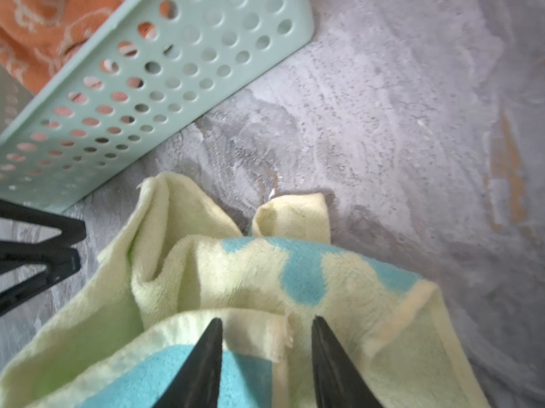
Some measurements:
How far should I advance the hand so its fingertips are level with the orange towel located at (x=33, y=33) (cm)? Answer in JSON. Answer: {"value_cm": 17.0}
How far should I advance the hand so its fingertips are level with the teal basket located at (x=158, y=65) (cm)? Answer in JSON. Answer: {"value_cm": 8.6}
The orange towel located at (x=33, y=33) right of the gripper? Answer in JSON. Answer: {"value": false}
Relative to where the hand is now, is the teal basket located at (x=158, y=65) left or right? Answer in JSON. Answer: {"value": "left"}
